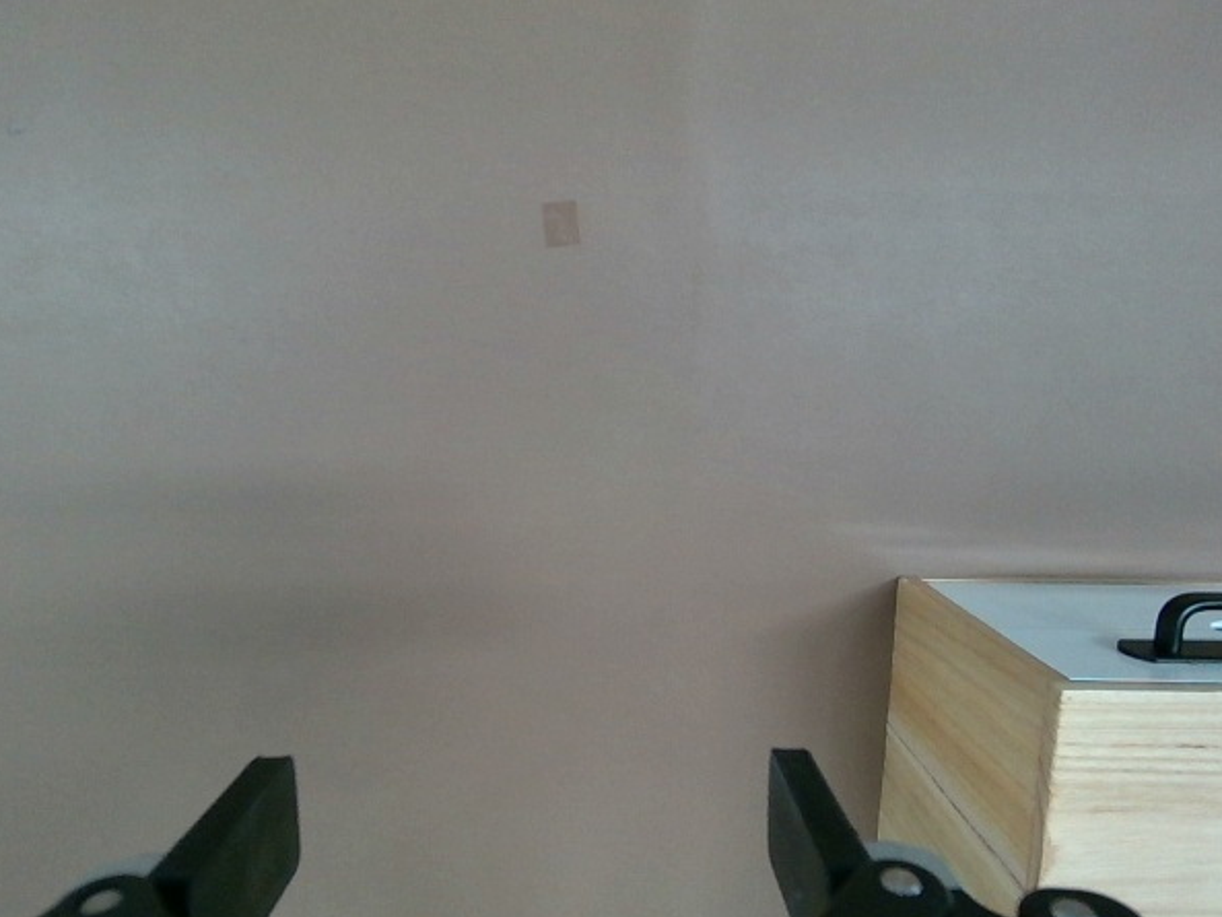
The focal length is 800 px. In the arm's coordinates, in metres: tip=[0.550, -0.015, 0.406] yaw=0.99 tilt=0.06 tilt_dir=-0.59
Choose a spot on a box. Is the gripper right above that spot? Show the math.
Box: pixel (1056, 761)
Going straight down, the gripper lands at: (574, 465)
Offset right in the image ≈ 0.235 m
Offset up in the image ≈ -0.117 m
Image right, in the arm's axes = (cos(yaw), sin(yaw)) = (cos(0.99), sin(0.99)) = (0.549, 0.836)
Image up, in the arm's axes = (-sin(yaw), cos(yaw)) = (-0.836, 0.549)
Move = offset right × image right + offset up × image up = 0.235 × (0.549, 0.836) + (-0.117) × (-0.836, 0.549) = (0.227, 0.132) m
New position = tip + move = (0.550, -0.015) + (0.227, 0.132) = (0.777, 0.117) m
Length of the move = √(0.227² + 0.132²) = 0.263 m
Lined up (within 0.02 m)? 0.263 ≥ 0.02, so no
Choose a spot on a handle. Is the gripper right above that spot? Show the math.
Handle: pixel (1169, 648)
Going straight down, the gripper lands at: (574, 465)
Offset right in the image ≈ 0.320 m
Offset up in the image ≈ -0.079 m
Image right, in the arm's axes = (cos(yaw), sin(yaw)) = (cos(0.99), sin(0.99)) = (0.549, 0.836)
Image up, in the arm's axes = (-sin(yaw), cos(yaw)) = (-0.836, 0.549)
Move = offset right × image right + offset up × image up = 0.320 × (0.549, 0.836) + (-0.079) × (-0.836, 0.549) = (0.242, 0.224) m
New position = tip + move = (0.550, -0.015) + (0.242, 0.224) = (0.792, 0.209) m
Length of the move = √(0.242² + 0.224²) = 0.330 m
Lined up (within 0.02 m)? 0.330 ≥ 0.02, so no
